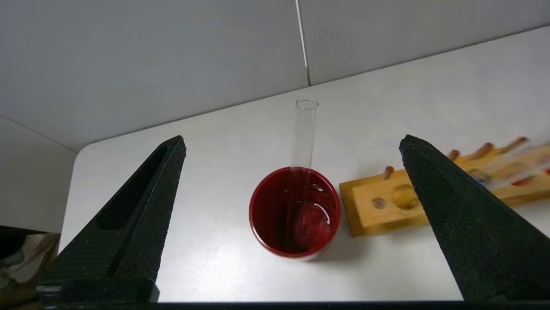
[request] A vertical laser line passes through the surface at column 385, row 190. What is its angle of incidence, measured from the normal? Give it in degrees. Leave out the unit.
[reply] 5
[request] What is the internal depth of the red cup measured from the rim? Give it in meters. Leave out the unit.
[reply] 0.087
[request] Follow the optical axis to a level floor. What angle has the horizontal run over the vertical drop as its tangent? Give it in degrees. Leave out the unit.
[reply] 27
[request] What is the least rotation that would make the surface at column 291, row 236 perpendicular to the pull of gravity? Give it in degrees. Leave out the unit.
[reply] 13
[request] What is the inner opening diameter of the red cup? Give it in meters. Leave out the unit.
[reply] 0.076
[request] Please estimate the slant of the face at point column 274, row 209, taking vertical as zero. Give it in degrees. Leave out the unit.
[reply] 8
